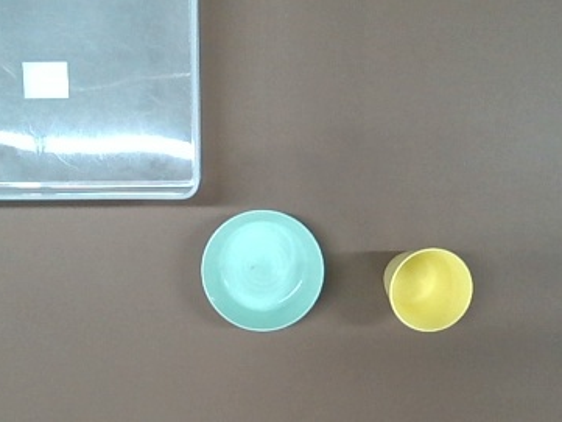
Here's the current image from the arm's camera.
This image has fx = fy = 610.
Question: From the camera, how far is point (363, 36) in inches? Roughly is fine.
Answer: Around 24 inches.

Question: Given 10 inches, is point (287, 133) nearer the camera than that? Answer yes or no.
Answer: No.

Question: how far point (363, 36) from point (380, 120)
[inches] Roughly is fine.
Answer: Around 3 inches.

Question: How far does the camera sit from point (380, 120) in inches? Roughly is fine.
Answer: Around 25 inches.

